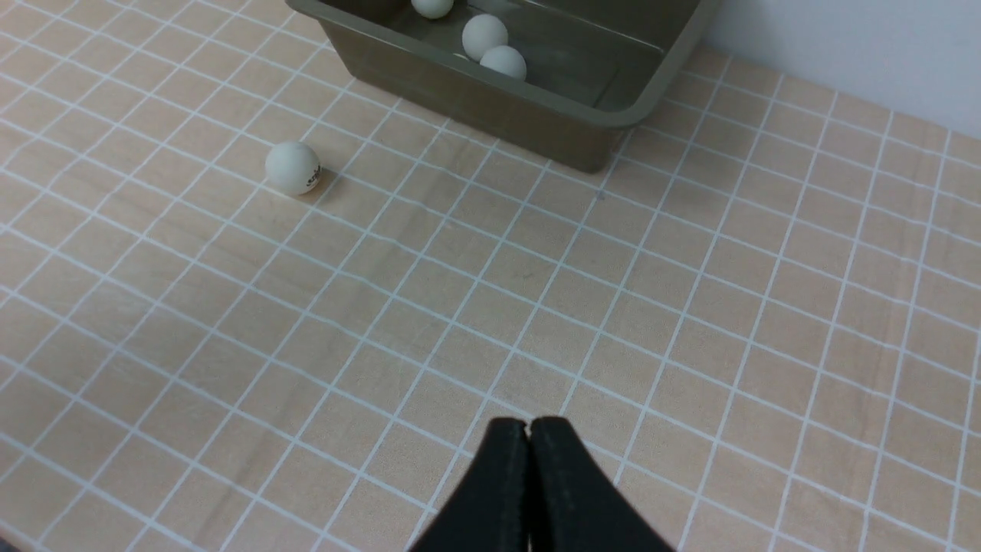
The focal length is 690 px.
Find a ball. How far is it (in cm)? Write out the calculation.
Position in the image: (291, 159)
Opposite edges: (286, 142), (299, 194)
Size in pixels = sqrt((299 - 286)^2 + (194 - 142)^2) = 54 px
Physical size: about 3.9 cm
Depth = focal length * physical size / size in pixels = 690 * 3.9 / 54 = 49.8 cm
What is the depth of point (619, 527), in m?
0.08
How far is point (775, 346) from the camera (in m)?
0.48
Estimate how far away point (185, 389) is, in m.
0.46
